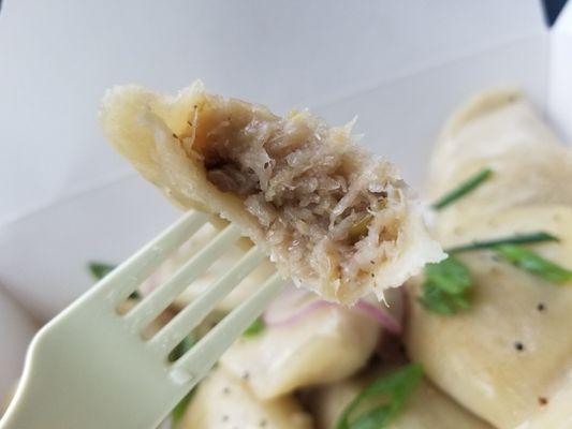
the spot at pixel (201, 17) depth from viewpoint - 32 cm
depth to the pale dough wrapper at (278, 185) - 21 cm
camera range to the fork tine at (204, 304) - 22 cm
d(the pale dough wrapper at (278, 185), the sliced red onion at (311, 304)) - 7 cm
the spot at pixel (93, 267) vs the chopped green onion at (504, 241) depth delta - 5 cm
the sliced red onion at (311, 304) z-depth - 27 cm
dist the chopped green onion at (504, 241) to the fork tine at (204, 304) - 9 cm
